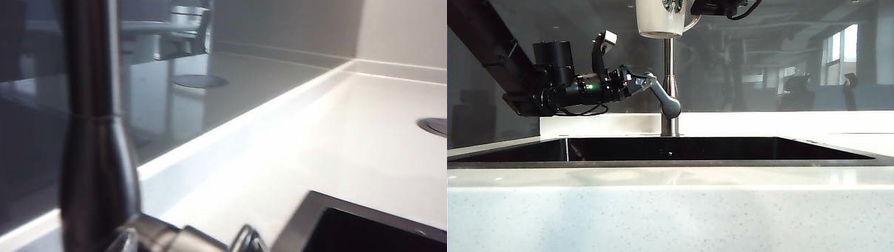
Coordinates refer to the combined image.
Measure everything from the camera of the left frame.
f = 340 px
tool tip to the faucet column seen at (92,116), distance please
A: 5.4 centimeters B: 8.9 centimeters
B
